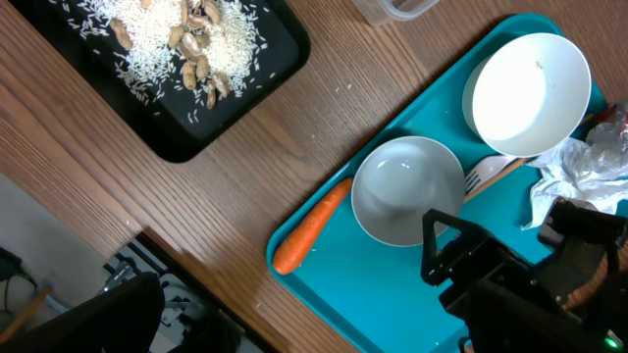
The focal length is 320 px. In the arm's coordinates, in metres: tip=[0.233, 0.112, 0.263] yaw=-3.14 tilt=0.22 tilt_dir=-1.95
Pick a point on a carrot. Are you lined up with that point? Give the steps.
Carrot: pixel (292, 250)
Where the gripper would land: (294, 147)
Offset right in the picture ~ -0.002 m
Offset up in the picture ~ -0.114 m
Picture right, in the arm's axes = (cos(yaw), sin(yaw)) = (cos(-3.14), sin(-3.14)) = (-1.000, -0.002)
Picture up, in the arm's axes = (-sin(yaw), cos(yaw)) = (0.002, -1.000)
Move = offset right * picture right + offset up * picture up = -0.002 * (-1.000, -0.002) + (-0.114) * (0.002, -1.000) = (0.002, 0.114) m
Target = tip + move = (0.233, 0.112) + (0.002, 0.114) = (0.235, 0.226) m
Distance to move = sqrt(0.002**2 + 0.114**2) = 0.114 m
Lined up (within 0.02 m)? 0.114 >= 0.02, so no
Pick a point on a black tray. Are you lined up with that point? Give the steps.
Black tray: pixel (178, 137)
Where the gripper would land: (294, 147)
Offset right in the picture ~ -0.126 m
Offset up in the picture ~ 0.009 m
Picture right, in the arm's axes = (cos(yaw), sin(yaw)) = (cos(-3.14), sin(-3.14)) = (-1.000, -0.002)
Picture up, in the arm's axes = (-sin(yaw), cos(yaw)) = (0.002, -1.000)
Move = offset right * picture right + offset up * picture up = -0.126 * (-1.000, -0.002) + 0.009 * (0.002, -1.000) = (0.126, -0.009) m
Target = tip + move = (0.233, 0.112) + (0.126, -0.009) = (0.359, 0.103) m
Distance to move = sqrt(0.126**2 + (-0.009)**2) = 0.126 m
Lined up (within 0.02 m)? 0.126 >= 0.02, so no
